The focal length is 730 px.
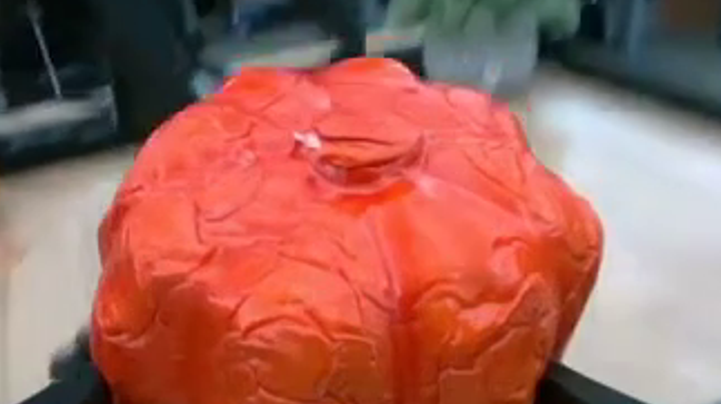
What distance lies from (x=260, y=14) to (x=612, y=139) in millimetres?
3798

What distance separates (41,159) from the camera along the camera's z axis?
0.57 metres

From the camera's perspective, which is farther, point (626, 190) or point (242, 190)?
point (626, 190)

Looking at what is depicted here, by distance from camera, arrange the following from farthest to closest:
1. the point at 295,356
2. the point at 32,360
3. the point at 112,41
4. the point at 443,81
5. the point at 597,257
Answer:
the point at 443,81
the point at 32,360
the point at 112,41
the point at 597,257
the point at 295,356

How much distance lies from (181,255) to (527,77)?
57.9cm

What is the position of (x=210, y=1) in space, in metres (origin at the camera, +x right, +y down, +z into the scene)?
(-0.834, -1.099, 3.989)

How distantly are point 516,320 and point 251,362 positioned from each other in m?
0.03

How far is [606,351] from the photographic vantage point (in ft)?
1.10

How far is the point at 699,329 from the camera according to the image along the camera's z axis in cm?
34.5

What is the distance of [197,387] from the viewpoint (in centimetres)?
9.1

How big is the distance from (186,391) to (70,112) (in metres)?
0.62

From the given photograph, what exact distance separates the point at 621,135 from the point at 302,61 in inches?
12.89

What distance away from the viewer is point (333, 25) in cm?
19.9

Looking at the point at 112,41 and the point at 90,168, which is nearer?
the point at 112,41

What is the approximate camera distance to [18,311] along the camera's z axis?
0.39 m

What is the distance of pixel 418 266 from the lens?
0.09 metres

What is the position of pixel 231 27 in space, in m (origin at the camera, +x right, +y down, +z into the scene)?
(-0.745, -0.978, 4.106)

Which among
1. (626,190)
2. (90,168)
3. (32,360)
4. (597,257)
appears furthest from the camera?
(90,168)

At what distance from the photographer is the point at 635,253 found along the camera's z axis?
1.332 feet

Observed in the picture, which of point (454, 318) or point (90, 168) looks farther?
point (90, 168)

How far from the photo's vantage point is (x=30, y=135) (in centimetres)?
59.4

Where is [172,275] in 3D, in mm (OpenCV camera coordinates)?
(-24, 9, 90)

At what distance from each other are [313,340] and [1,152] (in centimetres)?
56.1
